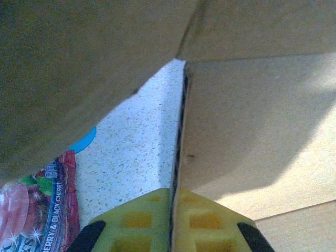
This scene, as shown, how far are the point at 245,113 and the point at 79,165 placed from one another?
0.742 ft

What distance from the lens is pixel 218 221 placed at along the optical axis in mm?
66

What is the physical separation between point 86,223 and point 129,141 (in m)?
0.110

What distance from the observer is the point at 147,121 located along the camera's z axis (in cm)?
30.0

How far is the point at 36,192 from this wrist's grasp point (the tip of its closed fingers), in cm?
15.6

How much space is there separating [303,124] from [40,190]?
213 millimetres

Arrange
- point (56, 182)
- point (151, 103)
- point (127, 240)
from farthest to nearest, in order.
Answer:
point (151, 103), point (56, 182), point (127, 240)

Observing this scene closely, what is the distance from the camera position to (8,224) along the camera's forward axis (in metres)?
0.166

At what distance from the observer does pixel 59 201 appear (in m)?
0.190

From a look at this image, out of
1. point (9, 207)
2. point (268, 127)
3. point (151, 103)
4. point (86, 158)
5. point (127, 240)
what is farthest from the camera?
point (151, 103)

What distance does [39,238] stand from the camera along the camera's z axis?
16.7 cm

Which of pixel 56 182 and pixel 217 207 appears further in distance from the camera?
pixel 56 182

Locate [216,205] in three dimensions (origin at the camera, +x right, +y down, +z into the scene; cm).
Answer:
(1.8, 2.9, 7.4)

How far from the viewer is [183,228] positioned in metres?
0.060

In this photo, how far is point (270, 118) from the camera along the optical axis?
8.1 centimetres

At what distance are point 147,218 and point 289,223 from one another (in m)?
0.177

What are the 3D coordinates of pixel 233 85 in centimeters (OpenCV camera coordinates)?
(2.1, -1.3, 6.6)

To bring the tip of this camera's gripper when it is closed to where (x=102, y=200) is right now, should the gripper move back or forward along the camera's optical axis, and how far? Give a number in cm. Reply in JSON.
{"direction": "forward", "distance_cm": 12.8}

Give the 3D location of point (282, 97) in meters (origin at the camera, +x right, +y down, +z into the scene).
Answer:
(0.042, -0.010, 0.074)

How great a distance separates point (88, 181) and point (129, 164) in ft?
0.165

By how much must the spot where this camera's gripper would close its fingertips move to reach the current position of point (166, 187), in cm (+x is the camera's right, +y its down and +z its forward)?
(-0.3, 3.6, 14.2)

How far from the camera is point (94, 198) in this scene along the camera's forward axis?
222 millimetres

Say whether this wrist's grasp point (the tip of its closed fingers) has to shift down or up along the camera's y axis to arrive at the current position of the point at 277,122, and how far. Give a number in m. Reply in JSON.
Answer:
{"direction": "up", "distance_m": 0.036}

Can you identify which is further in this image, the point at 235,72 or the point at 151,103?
the point at 151,103

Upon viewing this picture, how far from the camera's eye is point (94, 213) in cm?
21.2

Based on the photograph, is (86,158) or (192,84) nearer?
(192,84)
